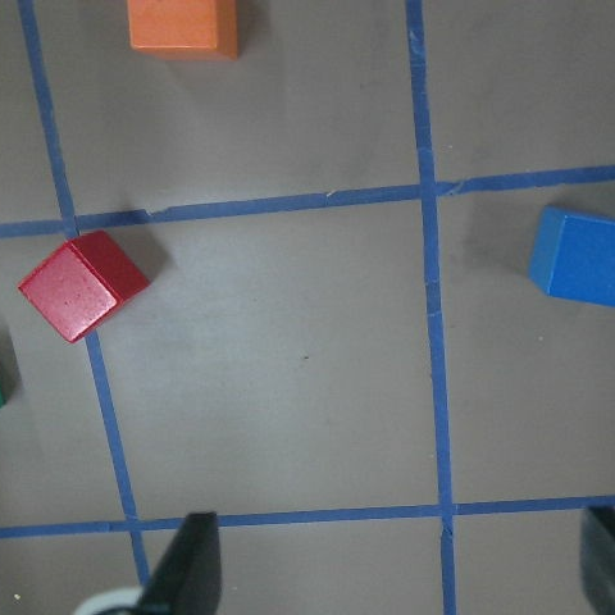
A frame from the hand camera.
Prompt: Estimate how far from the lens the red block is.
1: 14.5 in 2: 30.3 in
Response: 1

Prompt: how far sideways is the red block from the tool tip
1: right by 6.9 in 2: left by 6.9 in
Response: 2

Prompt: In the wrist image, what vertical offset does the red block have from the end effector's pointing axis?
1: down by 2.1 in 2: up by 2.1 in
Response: 2

